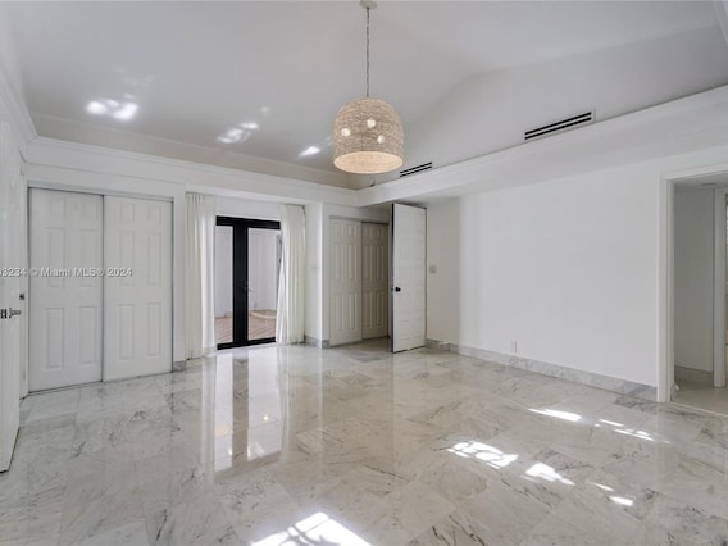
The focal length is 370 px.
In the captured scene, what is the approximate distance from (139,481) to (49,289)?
9.60ft

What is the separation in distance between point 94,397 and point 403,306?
158 inches

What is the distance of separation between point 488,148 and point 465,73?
3.18ft

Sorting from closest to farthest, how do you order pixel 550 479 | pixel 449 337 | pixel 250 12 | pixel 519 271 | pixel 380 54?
pixel 550 479, pixel 250 12, pixel 380 54, pixel 519 271, pixel 449 337

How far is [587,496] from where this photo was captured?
6.96 ft

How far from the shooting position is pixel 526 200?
4.79m

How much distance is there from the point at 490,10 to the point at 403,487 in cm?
383

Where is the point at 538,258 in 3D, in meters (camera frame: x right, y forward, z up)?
(2.28, 4.67, 0.19)

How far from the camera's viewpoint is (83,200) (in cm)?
435

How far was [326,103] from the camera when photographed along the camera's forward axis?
4.72 meters

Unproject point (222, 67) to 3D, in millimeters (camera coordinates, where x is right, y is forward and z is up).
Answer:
(-1472, 3887, 2152)

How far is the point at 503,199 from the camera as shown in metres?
5.05

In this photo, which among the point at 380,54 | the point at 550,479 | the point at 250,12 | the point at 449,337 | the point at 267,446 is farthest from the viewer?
the point at 449,337

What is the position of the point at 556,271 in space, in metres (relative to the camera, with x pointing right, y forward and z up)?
(2.42, 4.49, 0.02)

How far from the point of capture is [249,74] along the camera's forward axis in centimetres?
407

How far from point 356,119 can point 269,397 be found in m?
2.88

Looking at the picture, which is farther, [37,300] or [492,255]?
[492,255]

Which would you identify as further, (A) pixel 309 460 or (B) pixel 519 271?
(B) pixel 519 271

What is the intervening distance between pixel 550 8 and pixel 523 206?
7.69 feet

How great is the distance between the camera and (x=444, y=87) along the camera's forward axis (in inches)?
185

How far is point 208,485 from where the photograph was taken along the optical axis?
234 cm

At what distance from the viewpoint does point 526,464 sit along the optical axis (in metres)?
2.49

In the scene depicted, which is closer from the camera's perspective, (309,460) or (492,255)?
(309,460)
